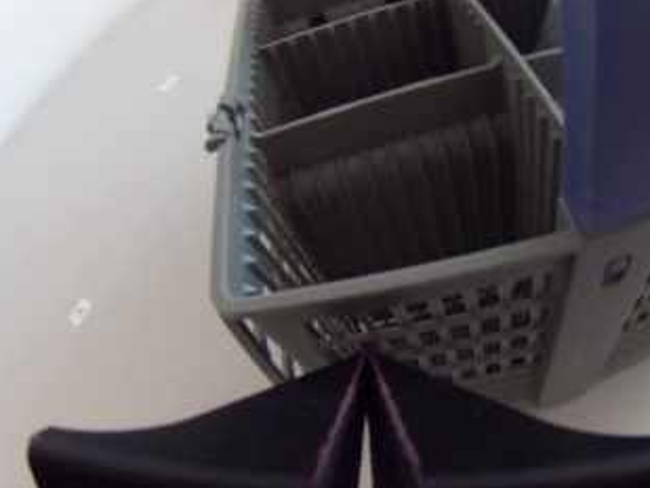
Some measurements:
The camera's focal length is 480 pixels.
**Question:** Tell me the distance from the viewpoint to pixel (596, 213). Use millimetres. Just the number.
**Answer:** 80

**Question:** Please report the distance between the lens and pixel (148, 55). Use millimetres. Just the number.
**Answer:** 477

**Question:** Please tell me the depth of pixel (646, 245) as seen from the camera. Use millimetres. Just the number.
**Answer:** 90

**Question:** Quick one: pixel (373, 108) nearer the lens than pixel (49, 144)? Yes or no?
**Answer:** Yes.

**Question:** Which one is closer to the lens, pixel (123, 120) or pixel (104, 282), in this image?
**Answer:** pixel (104, 282)

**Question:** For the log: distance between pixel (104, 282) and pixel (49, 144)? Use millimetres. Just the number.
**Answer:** 257

